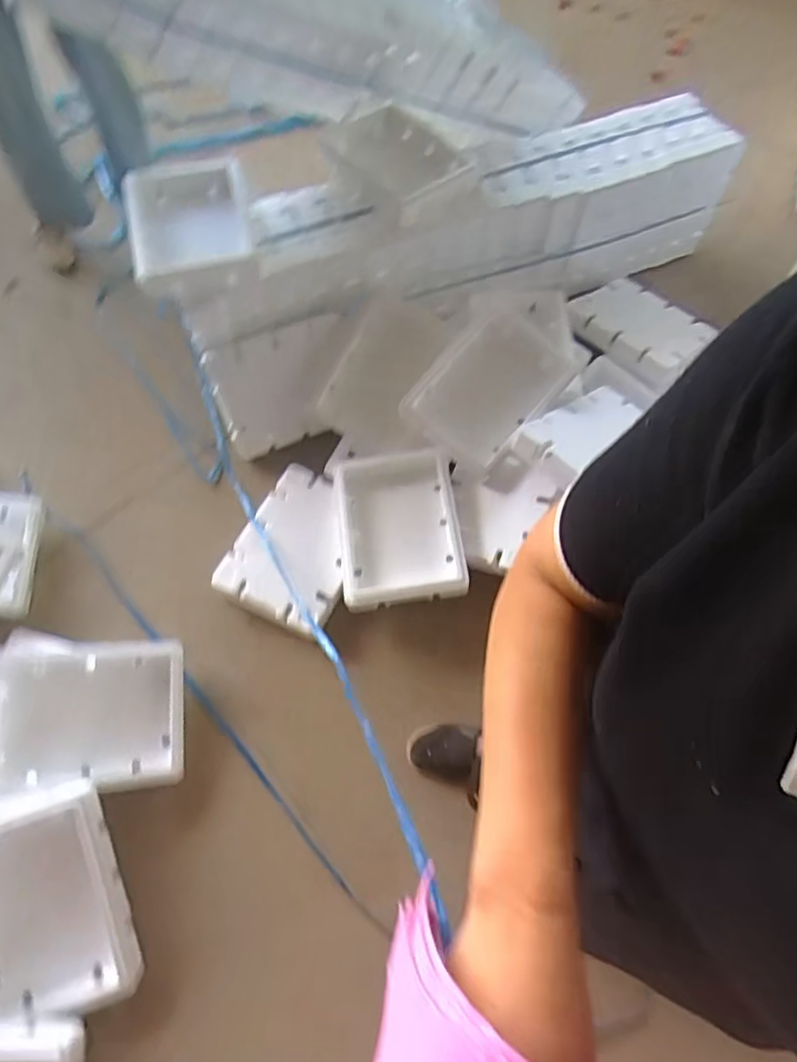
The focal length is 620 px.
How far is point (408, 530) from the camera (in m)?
1.35
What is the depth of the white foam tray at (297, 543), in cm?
140.6
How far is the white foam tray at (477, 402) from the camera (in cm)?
143.7
